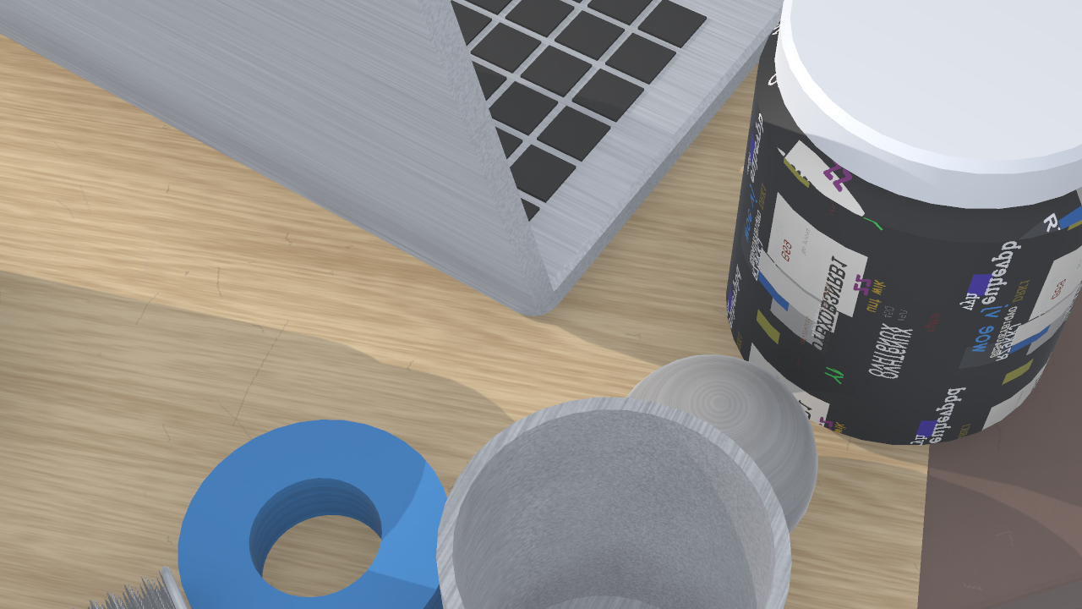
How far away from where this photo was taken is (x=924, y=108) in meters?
0.311

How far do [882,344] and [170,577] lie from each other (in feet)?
0.568

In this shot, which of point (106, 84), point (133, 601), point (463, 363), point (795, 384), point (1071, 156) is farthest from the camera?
point (106, 84)

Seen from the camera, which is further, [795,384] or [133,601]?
[795,384]

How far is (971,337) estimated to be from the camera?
1.129 ft

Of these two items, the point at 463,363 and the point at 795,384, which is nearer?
the point at 795,384

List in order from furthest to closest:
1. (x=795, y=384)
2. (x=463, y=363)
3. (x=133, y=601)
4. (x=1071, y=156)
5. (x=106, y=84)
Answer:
(x=106, y=84) > (x=463, y=363) > (x=795, y=384) > (x=133, y=601) > (x=1071, y=156)

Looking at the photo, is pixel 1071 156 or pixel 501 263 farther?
pixel 501 263

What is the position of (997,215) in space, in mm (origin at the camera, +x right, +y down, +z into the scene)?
(97, -19, 314)

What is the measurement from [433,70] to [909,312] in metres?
0.123

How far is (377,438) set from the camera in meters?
0.371

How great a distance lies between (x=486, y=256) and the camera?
1.271 ft

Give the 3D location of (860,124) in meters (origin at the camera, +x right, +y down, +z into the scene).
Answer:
(0.067, -0.038, 0.309)

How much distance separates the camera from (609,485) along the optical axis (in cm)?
31.7

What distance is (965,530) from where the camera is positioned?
374 mm

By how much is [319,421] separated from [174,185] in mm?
113

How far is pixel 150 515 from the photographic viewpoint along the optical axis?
380mm

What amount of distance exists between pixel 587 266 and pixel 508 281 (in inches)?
1.38

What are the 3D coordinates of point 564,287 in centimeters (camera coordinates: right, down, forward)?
(0.7, -0.5, 41.4)

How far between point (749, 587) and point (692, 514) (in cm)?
2.0

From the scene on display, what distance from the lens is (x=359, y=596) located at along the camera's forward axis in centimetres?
34.5

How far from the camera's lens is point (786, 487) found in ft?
1.107

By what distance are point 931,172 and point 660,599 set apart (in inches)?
4.77
